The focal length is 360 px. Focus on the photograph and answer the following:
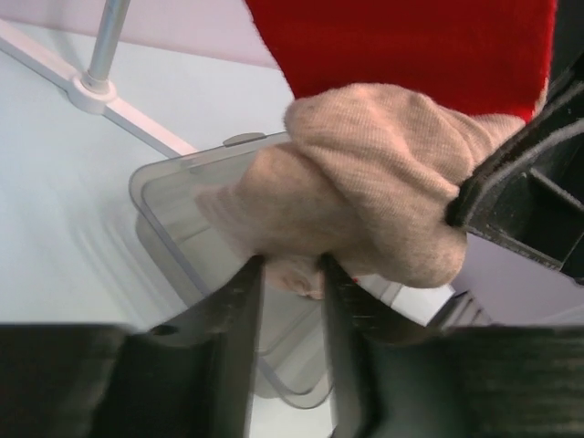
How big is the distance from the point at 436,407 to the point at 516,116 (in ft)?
0.32

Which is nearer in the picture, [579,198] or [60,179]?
[579,198]

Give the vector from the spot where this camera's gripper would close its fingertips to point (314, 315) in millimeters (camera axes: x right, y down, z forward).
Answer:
(35, 122, 384)

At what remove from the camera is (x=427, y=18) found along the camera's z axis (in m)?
0.10

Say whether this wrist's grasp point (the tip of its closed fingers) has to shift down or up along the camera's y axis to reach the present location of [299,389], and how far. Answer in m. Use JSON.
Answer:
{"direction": "down", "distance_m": 0.151}

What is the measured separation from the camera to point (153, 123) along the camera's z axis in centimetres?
53.7

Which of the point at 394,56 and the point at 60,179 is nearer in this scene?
the point at 394,56

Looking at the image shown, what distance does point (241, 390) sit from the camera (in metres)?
0.09

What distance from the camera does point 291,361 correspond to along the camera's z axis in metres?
0.44

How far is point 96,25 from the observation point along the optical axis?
1.909 feet

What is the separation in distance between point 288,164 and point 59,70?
0.54 m

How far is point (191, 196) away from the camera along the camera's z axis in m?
0.49

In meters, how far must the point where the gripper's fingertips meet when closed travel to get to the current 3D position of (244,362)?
0.06

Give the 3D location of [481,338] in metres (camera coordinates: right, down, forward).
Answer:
(0.018, 0.011, 0.033)

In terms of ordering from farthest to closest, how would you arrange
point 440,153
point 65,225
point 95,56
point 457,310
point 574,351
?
point 457,310
point 95,56
point 65,225
point 440,153
point 574,351

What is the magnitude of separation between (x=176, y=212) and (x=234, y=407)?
0.43 meters

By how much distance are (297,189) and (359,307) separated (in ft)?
0.12

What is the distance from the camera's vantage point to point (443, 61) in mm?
101

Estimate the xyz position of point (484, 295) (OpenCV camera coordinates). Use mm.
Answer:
(462, 175, 845)

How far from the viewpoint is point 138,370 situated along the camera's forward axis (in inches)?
1.55

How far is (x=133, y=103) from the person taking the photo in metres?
0.56

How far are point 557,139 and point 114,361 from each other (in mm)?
118

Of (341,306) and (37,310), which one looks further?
(37,310)

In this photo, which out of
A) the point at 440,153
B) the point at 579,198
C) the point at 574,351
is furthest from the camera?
the point at 579,198

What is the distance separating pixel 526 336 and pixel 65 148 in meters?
0.52

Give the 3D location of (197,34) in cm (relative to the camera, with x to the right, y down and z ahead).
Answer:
(-19.4, -38.5, 71.7)

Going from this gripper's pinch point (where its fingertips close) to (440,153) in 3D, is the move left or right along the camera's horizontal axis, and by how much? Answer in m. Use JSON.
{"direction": "right", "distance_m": 0.039}
